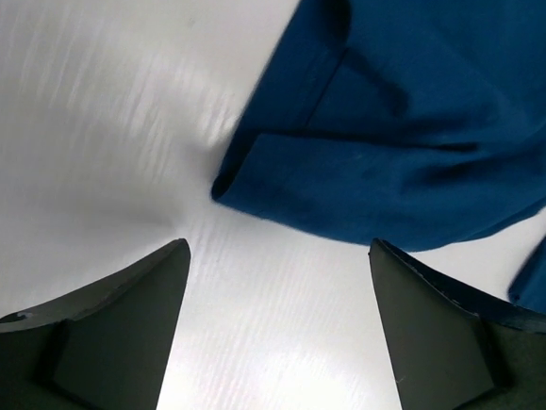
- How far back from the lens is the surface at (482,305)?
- Roughly 8.0 centimeters.
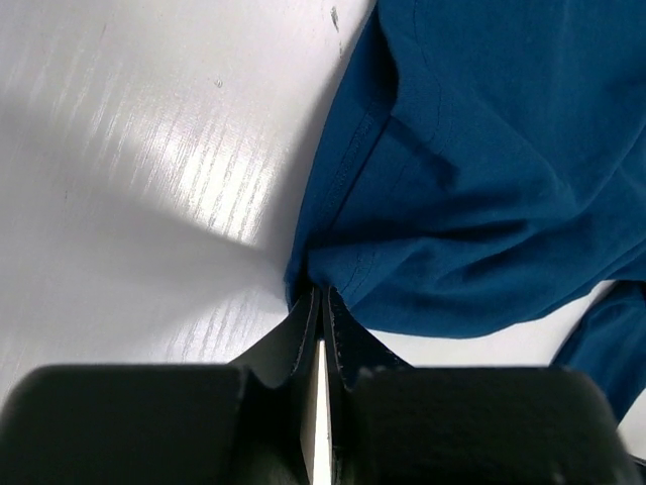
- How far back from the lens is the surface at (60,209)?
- Roughly 11.5 centimeters.
